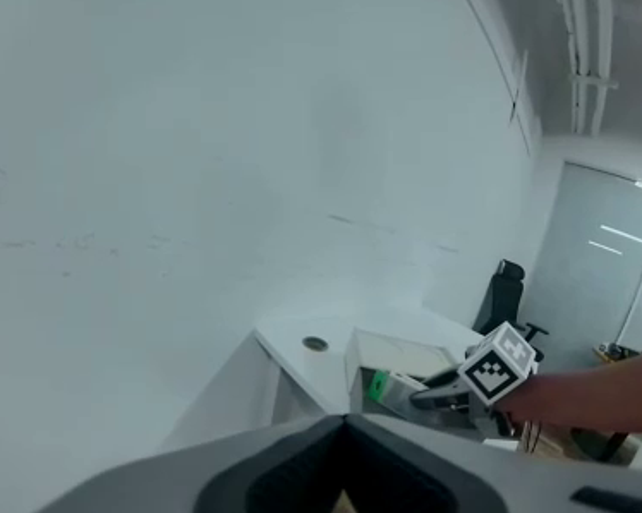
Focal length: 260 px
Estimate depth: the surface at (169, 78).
14.1 in

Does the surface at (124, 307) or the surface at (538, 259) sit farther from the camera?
the surface at (538, 259)

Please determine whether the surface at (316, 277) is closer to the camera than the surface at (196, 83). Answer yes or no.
no

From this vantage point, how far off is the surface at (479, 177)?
44.4 in

